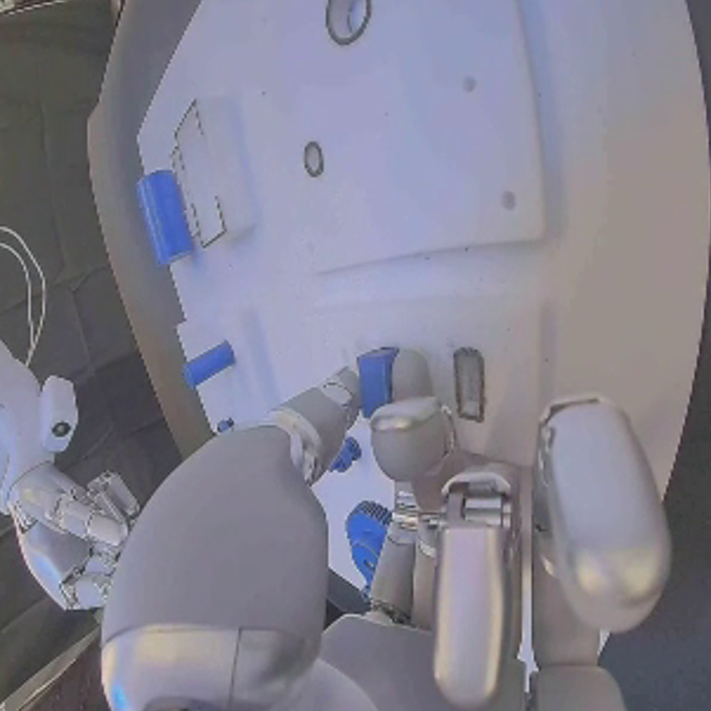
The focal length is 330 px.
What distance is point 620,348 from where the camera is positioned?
0.268 ft

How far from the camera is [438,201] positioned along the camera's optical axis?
10.4 centimetres

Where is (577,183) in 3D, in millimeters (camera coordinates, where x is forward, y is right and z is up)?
(78, 64, 44)

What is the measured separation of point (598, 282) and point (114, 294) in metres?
1.10

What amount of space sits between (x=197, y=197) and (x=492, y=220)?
0.583 ft

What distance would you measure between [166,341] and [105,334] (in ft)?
2.07

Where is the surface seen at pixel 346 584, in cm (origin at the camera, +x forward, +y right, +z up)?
(29.3, -1.0, -19.0)

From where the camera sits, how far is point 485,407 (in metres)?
0.11

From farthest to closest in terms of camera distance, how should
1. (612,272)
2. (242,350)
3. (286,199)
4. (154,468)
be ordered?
(154,468) > (242,350) > (286,199) > (612,272)

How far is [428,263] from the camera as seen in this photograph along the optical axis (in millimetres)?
121

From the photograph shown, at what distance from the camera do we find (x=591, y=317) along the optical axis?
86mm

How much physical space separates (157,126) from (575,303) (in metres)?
0.32

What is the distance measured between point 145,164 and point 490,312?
1.105 ft

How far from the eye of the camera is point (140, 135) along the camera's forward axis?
260mm

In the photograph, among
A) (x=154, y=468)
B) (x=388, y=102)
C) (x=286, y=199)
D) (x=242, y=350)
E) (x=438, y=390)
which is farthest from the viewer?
(x=154, y=468)

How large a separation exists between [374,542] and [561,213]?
17.2 cm

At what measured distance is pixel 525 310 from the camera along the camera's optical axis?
95mm

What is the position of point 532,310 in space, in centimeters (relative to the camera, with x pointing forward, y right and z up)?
(9.3, 5.6, 1.3)

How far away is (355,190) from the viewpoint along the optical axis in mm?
124

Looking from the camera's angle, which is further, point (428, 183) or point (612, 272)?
point (428, 183)

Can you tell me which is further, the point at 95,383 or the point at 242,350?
the point at 95,383

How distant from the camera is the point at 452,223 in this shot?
0.338 feet

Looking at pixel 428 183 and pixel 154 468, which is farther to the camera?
pixel 154 468
